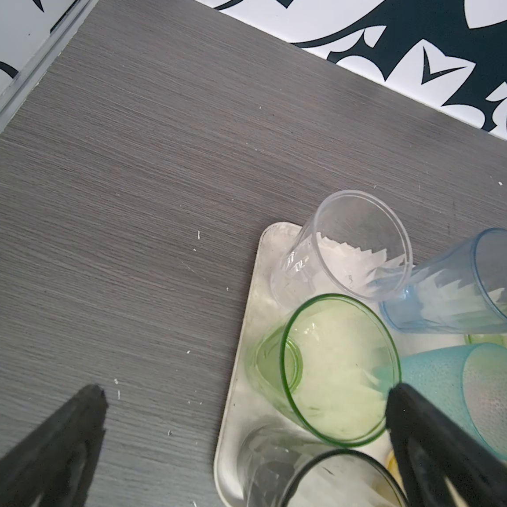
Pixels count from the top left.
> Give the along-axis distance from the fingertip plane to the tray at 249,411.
About 119 mm, forward only.
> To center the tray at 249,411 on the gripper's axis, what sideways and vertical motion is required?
You'd move 8 mm right and 182 mm down.
